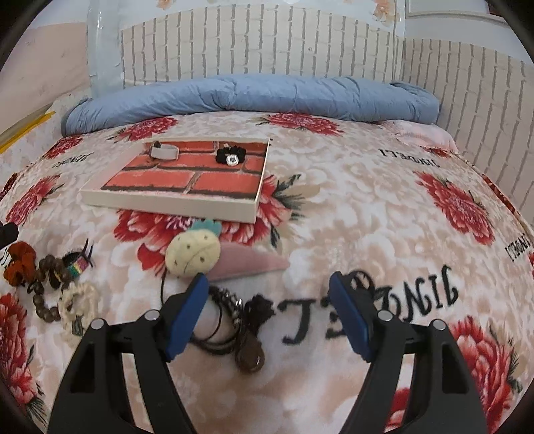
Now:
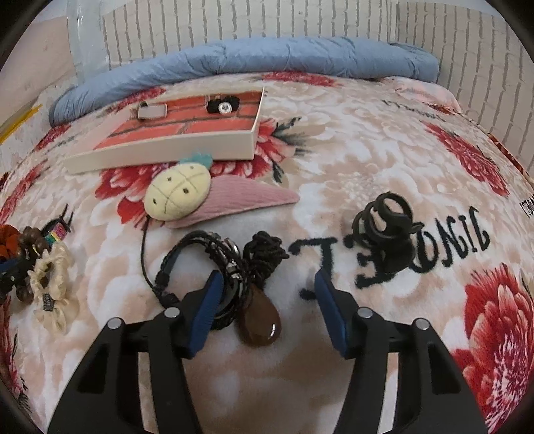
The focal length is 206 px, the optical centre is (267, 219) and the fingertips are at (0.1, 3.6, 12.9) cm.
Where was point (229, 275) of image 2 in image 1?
[233, 319]
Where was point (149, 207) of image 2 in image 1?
[170, 265]
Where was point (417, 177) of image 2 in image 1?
[396, 240]
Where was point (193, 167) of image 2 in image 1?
[206, 237]
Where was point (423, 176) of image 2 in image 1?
[403, 238]
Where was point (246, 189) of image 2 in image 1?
[248, 257]
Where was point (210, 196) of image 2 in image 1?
[220, 262]
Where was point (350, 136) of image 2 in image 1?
[341, 199]
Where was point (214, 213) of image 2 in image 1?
[222, 275]
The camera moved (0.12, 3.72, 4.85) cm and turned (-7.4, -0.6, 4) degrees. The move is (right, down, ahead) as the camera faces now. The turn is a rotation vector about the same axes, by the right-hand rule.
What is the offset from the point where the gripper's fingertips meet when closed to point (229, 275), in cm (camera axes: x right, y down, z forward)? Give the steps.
Match in image 1: (233, 319)
Lens distortion: too large to triangulate
Depth by eye ≈ 12.1 cm
Right of the camera = (x − centre x) × depth ÷ focal length = (229 − 267) × 12.1 ÷ 206 = -2.2 cm
Down from the camera = (y − centre y) × depth ÷ focal length = (275 − 219) × 12.1 ÷ 206 = 3.3 cm
Offset = (right, down, depth) − fingertips = (-2.2, 3.3, 12.1) − (0.1, 3.6, 12.9) = (-2.3, -0.3, -0.8) cm
If I closed now, would that point be between the fingertips? maybe
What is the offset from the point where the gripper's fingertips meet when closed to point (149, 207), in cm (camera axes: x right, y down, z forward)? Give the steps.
Match in image 1: (170, 265)
Lens distortion: too large to triangulate
Depth by eye ≈ 14.1 cm
Right of the camera ≈ -9.2 cm
Down from the camera ≈ -0.9 cm
Offset = (right, down, depth) − fingertips = (-9.2, -0.9, 14.1) − (0.1, 3.6, 12.9) = (-9.3, -4.5, 1.2) cm
If I closed now, would that point be between the fingertips? no
